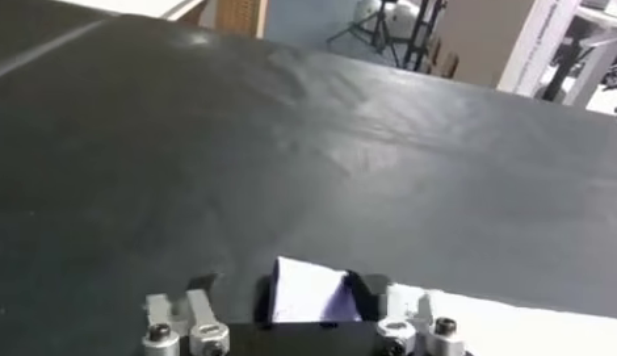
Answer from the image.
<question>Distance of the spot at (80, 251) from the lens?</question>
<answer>9 inches</answer>
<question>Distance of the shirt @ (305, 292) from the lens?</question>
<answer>10 inches</answer>
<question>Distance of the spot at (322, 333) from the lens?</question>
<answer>7 inches</answer>
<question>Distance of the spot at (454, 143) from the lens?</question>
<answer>17 inches</answer>
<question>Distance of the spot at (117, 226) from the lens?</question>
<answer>10 inches</answer>
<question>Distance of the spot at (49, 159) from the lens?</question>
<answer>11 inches</answer>
